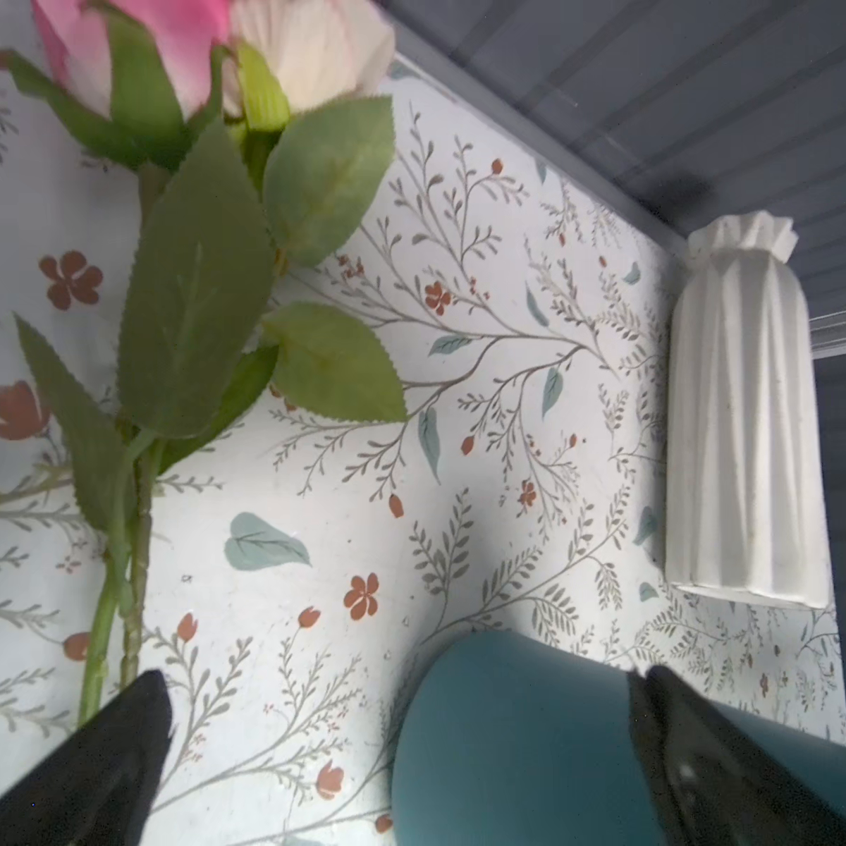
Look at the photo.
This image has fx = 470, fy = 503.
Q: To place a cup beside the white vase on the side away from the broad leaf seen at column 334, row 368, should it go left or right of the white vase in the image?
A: right
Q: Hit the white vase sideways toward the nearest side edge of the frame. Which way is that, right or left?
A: right
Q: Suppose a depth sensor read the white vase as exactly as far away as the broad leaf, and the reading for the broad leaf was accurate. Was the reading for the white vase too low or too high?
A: too low
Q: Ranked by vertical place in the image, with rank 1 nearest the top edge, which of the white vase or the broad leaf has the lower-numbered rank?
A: the broad leaf
